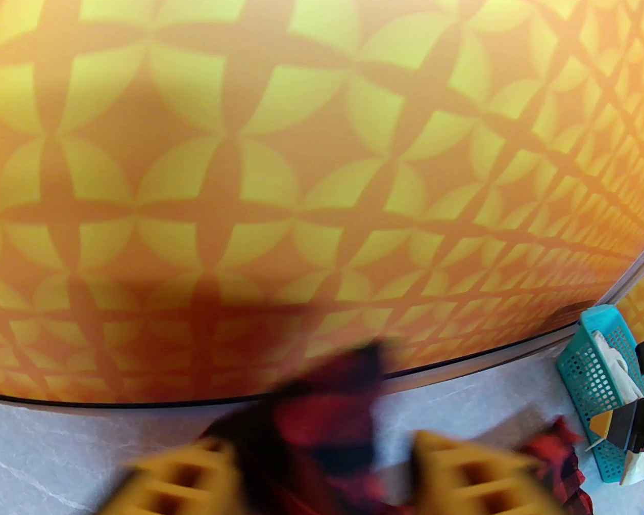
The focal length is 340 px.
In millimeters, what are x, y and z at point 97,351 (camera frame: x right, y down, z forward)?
(-152, 62, 185)

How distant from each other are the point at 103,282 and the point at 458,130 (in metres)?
0.19

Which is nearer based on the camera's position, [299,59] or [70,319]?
[299,59]

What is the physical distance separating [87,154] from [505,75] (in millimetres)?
189

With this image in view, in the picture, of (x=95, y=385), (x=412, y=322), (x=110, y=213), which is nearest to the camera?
(x=110, y=213)

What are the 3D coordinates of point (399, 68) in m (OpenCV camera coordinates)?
(0.031, -0.077, 0.121)

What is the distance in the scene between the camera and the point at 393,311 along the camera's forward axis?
256mm

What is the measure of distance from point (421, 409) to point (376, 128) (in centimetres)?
32.2

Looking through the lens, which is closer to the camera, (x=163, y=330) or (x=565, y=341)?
(x=163, y=330)

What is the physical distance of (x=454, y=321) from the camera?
0.31 metres

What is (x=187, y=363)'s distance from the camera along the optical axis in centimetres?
22.7

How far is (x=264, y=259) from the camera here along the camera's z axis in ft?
0.57

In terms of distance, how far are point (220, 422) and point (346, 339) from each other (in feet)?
0.46

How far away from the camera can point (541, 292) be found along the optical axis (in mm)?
352

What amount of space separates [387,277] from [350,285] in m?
0.03

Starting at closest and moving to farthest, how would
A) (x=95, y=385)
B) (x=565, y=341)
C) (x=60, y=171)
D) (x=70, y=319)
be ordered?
(x=60, y=171) < (x=70, y=319) < (x=95, y=385) < (x=565, y=341)

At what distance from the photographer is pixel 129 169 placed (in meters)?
0.11

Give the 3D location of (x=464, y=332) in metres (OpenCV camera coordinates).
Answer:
(0.157, 0.082, 0.349)

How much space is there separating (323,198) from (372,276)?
76 millimetres

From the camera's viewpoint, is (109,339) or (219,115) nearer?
(219,115)

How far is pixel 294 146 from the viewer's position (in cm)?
13.2

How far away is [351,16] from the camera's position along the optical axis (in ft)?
0.33

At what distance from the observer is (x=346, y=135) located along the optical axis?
136 millimetres
